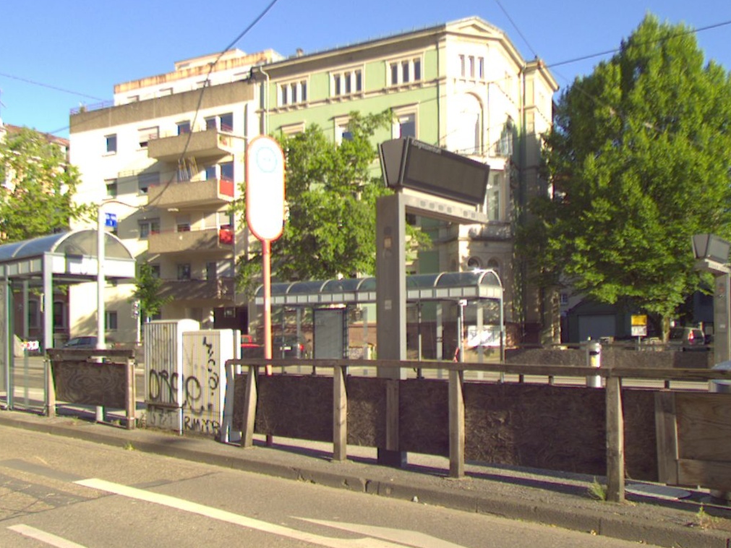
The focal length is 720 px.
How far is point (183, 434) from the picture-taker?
897 centimetres

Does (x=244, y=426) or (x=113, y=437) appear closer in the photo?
(x=244, y=426)

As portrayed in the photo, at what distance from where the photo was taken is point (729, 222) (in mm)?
29115

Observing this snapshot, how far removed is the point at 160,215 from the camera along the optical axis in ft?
144

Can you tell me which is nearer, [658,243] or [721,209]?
[658,243]

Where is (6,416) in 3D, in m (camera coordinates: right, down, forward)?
(-5.85, 2.26, 11.42)

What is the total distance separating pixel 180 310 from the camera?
42.8 metres

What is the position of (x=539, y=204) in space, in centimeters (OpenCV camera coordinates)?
(806, -307, 3397)

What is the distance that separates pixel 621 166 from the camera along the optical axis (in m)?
31.2

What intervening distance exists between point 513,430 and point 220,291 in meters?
35.3

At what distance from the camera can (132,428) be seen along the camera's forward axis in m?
9.48

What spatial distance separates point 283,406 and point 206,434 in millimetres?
1337

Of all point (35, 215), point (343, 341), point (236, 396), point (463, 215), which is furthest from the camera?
point (35, 215)

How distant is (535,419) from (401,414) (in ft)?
4.57

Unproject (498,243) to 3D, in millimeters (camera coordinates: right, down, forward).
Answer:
(6395, -1397, 35196)

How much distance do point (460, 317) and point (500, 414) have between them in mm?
14350

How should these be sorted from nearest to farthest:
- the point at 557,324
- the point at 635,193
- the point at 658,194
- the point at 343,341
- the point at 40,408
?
the point at 40,408 → the point at 343,341 → the point at 635,193 → the point at 658,194 → the point at 557,324

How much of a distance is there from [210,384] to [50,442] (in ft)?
9.13

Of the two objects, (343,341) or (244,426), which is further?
(343,341)

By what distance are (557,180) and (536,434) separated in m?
28.8

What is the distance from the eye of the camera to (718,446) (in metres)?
5.07

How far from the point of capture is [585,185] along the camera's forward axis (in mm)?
30805

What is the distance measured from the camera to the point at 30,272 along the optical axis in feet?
38.1
